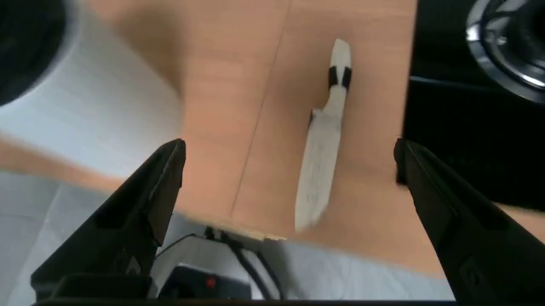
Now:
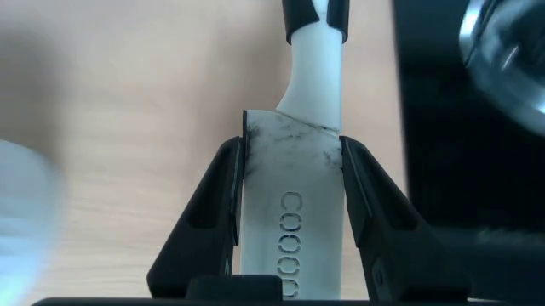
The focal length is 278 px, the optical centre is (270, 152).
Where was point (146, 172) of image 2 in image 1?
[232, 100]
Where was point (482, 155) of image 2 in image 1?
[460, 112]
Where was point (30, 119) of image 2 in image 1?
[163, 62]
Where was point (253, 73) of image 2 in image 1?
[307, 43]
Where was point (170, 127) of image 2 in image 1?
[249, 74]
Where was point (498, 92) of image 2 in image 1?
[485, 70]
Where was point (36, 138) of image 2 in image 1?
[166, 74]
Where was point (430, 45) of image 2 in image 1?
[442, 32]
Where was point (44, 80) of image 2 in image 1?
[171, 38]
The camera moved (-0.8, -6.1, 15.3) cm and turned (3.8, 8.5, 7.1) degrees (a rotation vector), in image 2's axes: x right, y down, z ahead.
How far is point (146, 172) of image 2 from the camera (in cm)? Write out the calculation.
Same point in image 1: (232, 100)
Lens distortion: small
Corrected for the turn = (232, 100) rotated by (-3.8, -8.5, -7.1) degrees = (184, 125)
Shift in y = 125 - 172 = -47 px
Pixels from centre = 125 - 152 = -27 px
Depth = (focal length · move down - pixels from centre · move ahead) / shift = (278 · (-6.1) - (-27) · 15.3) / (-47) = (-1695.8 - (-413.1)) / (-47) = -1282.7 / (-47) = 27.3 cm
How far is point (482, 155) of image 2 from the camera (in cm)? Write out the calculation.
Same point in image 1: (460, 112)
Lens distortion: small
Corrected for the turn = (460, 112) rotated by (-3.8, -8.5, -7.1) degrees = (399, 114)
Shift in x = 399 - 482 = -83 px
Pixels from centre = 399 - 270 = 129 px
Depth = (focal length · move right - pixels from centre · move ahead) / shift = (278 · (-0.8) - 129 · 15.3) / (-83) = (-222.4 - 1973.7) / (-83) = -2196.1 / (-83) = 26.5 cm
